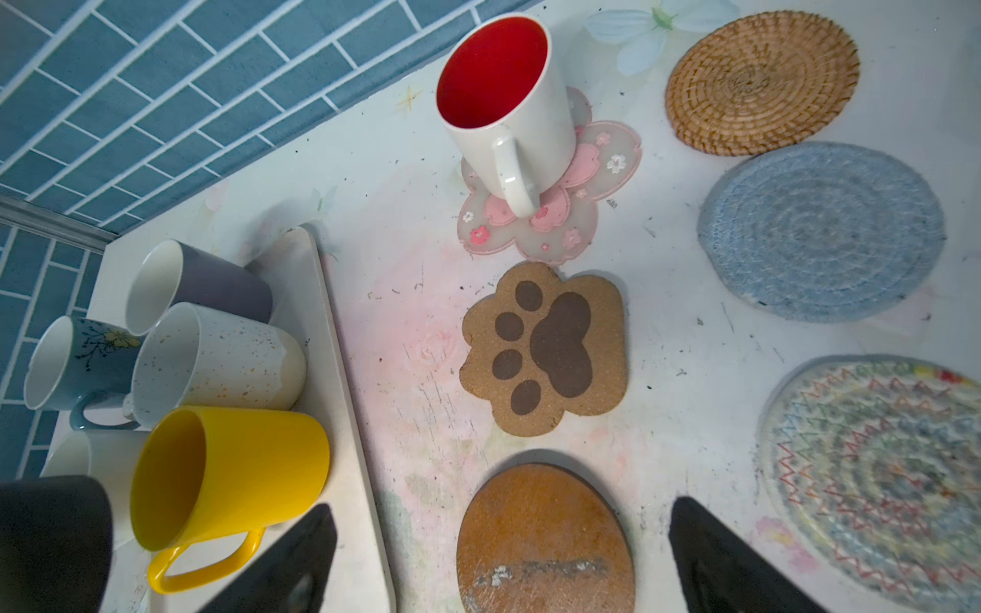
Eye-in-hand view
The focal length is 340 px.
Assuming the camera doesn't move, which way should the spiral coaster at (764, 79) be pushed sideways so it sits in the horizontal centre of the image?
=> left
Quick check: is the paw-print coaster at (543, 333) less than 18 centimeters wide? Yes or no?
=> yes
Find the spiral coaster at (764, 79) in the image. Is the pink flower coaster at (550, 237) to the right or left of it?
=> left
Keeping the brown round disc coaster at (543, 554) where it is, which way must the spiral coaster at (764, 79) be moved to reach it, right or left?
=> left
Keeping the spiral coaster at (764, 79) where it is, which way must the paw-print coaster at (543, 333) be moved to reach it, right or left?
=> right
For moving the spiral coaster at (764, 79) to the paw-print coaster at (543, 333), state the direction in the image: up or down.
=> down
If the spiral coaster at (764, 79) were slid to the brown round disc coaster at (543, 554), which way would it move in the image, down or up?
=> down
